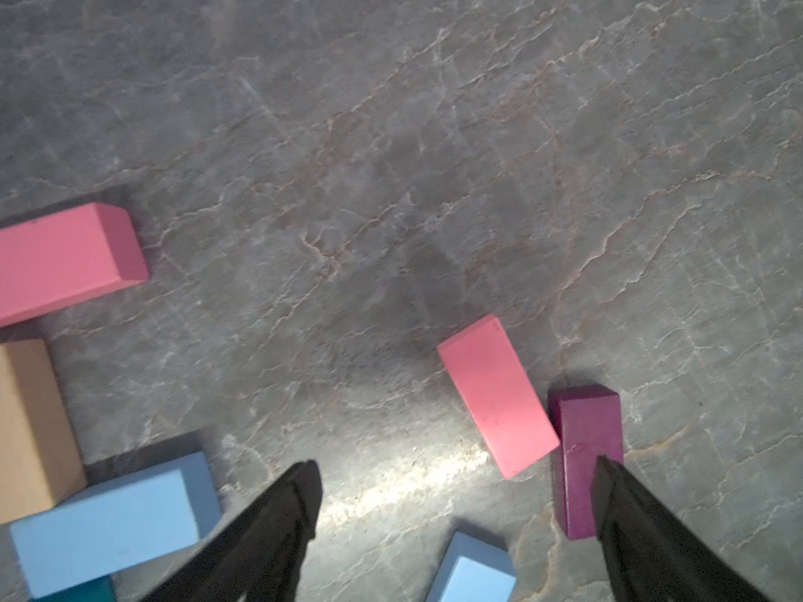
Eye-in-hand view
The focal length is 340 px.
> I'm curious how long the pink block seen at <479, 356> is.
62 millimeters
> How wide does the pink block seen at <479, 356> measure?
28 millimeters
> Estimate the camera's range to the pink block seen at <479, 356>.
144 millimeters
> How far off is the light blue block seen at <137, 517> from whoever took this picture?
129 millimeters
